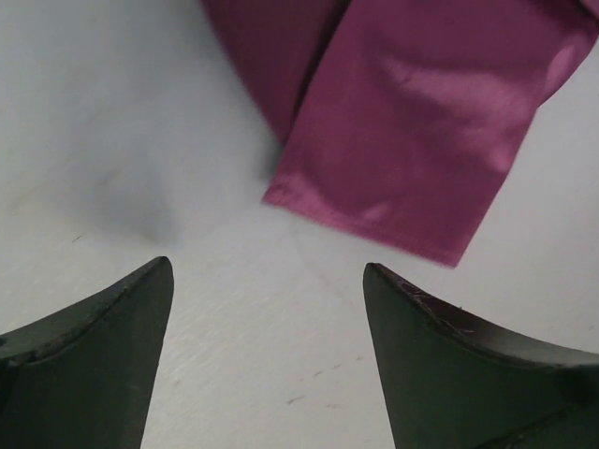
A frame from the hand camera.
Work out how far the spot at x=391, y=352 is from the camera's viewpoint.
Approx. 12 cm.

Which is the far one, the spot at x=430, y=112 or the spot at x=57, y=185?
The spot at x=430, y=112.

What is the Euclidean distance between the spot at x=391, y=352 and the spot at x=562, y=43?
Approx. 15 cm.

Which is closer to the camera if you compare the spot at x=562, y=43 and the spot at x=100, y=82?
The spot at x=100, y=82.

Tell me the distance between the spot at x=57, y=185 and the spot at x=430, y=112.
Approx. 14 cm.

